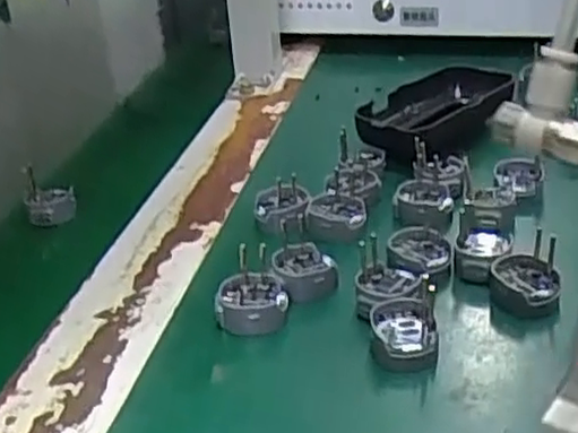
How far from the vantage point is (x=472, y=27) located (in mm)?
686

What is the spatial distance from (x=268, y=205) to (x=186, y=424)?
142 mm

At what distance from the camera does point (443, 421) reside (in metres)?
0.261

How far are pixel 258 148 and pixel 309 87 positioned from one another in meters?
0.138

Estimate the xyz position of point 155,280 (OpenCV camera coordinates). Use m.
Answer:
(-0.059, 0.029, 0.356)

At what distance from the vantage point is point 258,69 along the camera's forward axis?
597 mm

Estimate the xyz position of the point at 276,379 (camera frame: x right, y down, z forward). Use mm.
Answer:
(-5, 60, 289)

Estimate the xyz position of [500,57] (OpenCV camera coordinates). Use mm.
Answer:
(167, -126, 615)

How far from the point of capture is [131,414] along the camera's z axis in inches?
11.04

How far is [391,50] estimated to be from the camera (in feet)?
2.079

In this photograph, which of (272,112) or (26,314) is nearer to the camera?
(272,112)

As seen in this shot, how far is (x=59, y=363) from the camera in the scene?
30.7 centimetres

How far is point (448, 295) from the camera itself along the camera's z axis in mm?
331

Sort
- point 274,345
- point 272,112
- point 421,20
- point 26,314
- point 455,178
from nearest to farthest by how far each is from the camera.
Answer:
point 274,345, point 455,178, point 272,112, point 421,20, point 26,314

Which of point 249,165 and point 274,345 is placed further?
point 249,165

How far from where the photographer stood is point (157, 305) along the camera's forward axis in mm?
335

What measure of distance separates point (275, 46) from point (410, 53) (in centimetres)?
10.8

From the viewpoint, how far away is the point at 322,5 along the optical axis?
633 mm

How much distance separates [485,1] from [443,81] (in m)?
0.179

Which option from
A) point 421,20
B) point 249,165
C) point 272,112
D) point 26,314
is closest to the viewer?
point 249,165

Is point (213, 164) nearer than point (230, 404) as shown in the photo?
No

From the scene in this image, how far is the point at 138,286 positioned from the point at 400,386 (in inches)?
5.17

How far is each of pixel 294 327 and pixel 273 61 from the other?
13.13 inches
